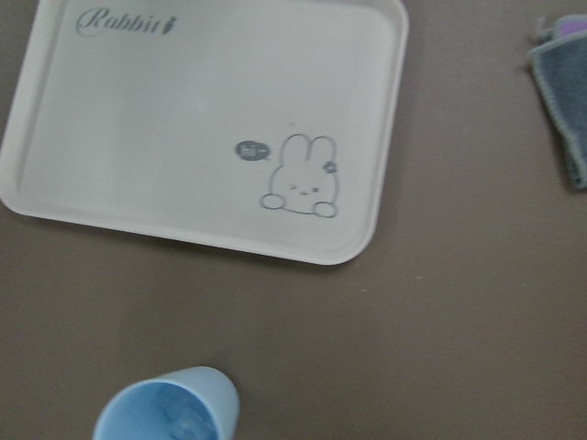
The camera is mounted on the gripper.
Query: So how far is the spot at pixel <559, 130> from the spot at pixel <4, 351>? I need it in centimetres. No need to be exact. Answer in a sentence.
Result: As the crow flies, the spot at pixel <559, 130> to the spot at pixel <4, 351> is 46 cm.
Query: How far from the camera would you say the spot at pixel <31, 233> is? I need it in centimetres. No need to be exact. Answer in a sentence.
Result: Relative to the camera, the spot at pixel <31, 233> sits at a depth of 34 cm.
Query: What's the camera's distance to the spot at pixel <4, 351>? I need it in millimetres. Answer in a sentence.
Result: The estimated depth of the spot at pixel <4, 351> from the camera is 333 mm.
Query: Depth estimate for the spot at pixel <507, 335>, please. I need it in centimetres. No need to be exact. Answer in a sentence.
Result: The depth of the spot at pixel <507, 335> is 31 cm.
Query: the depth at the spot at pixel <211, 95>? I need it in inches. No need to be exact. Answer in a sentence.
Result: The depth of the spot at pixel <211, 95> is 14 in.
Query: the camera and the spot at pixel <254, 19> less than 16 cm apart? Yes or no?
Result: No
